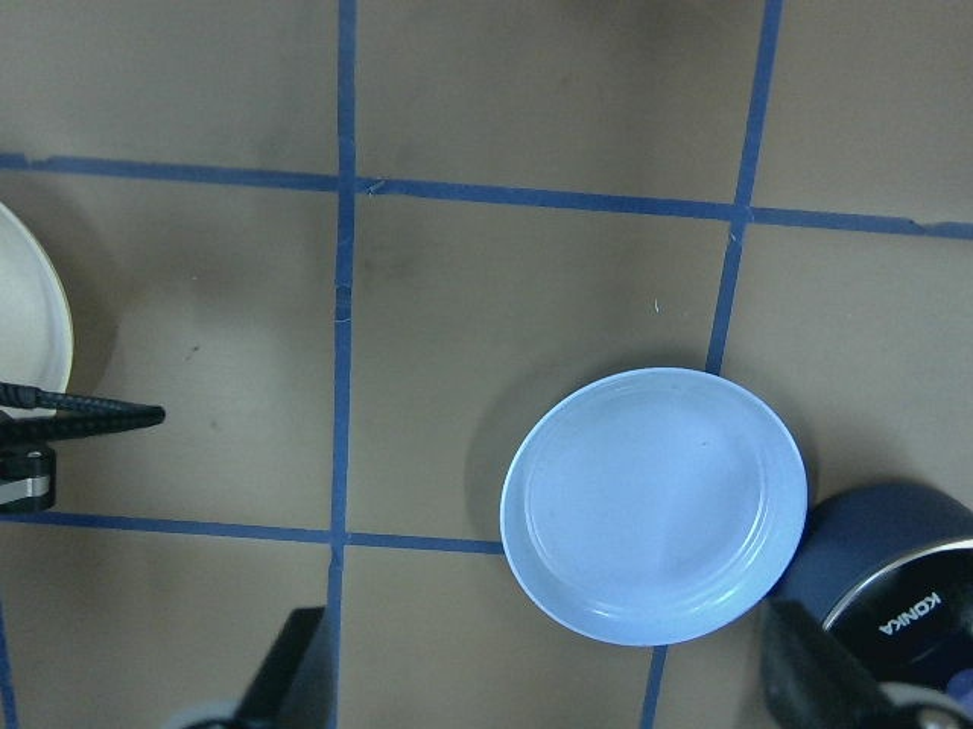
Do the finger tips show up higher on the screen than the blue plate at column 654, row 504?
no
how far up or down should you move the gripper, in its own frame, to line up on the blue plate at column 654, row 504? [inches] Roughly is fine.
down by 3
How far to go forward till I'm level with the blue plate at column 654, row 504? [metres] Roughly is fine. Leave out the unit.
0.31
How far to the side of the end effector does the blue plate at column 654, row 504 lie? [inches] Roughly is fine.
right by 4
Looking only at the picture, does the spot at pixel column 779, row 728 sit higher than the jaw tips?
no
